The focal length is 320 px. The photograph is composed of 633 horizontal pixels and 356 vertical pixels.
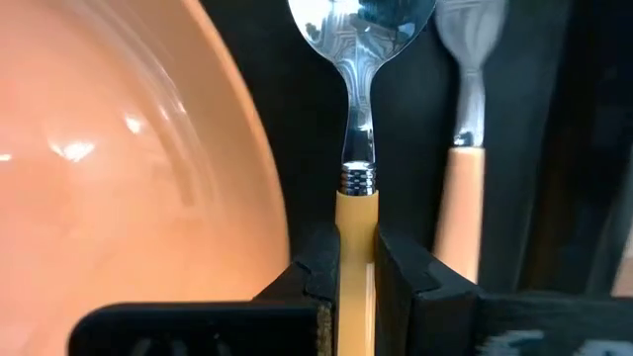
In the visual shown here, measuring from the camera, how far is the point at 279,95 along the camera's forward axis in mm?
113

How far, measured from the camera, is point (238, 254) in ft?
0.403

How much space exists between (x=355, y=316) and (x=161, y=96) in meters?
0.097

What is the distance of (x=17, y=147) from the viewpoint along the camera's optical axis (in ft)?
0.385

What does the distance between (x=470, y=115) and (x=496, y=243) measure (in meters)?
0.060

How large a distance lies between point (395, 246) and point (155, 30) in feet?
0.323

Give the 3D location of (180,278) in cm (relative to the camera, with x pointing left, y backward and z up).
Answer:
(5.8, -13.1, -4.1)

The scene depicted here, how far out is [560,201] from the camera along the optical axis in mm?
119

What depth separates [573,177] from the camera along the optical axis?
115mm

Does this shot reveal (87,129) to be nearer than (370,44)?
No

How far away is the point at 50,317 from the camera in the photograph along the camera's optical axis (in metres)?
0.140

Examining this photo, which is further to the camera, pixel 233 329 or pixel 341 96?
pixel 341 96

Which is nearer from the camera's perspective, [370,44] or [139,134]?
[370,44]

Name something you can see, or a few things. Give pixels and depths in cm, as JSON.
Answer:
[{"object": "spoon", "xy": [360, 59], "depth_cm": 9.3}, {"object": "fork", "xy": [464, 148], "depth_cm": 11.5}, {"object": "bowl", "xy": [198, 158], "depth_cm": 11.6}]

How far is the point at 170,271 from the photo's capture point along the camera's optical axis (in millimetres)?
131

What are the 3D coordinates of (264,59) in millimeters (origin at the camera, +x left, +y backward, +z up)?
(20, -110, 41)

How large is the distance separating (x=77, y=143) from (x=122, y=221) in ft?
0.108

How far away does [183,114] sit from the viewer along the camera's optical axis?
111mm
